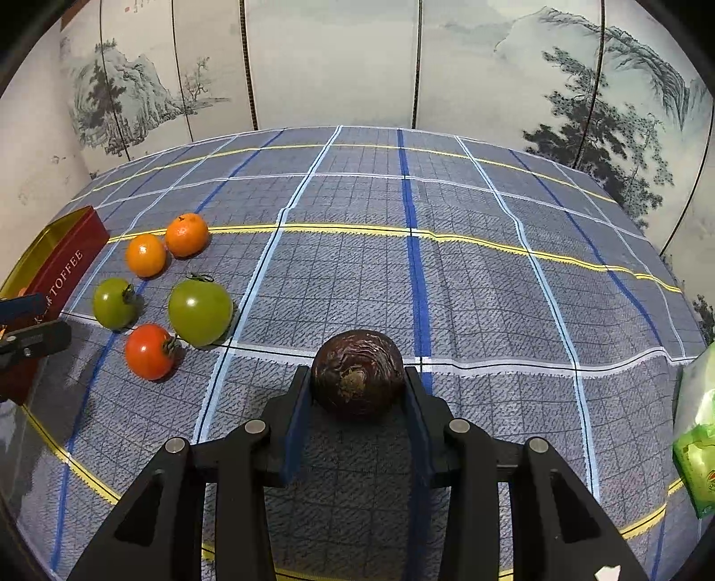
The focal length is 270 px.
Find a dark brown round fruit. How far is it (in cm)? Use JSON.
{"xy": [356, 374], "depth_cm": 10.0}
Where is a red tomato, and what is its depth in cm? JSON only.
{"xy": [150, 346], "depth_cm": 11.1}
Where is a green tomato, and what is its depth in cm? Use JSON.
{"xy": [199, 305], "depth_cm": 12.0}
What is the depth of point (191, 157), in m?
0.37
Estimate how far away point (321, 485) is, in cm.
9.6
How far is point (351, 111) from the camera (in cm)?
65.8
